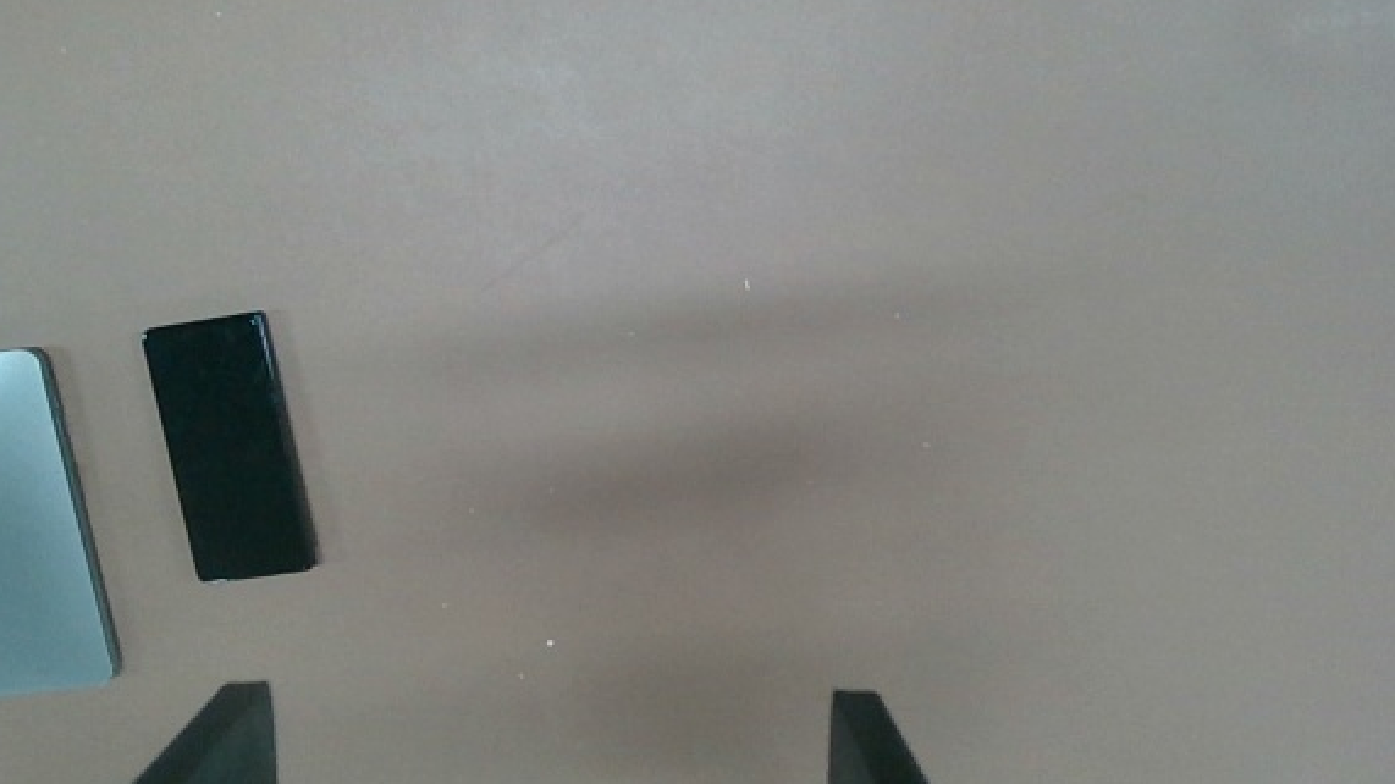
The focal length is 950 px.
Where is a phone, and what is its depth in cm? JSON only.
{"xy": [213, 365], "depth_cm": 55.0}
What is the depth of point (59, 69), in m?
0.523
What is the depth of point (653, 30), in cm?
52.0
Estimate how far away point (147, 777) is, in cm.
12.1
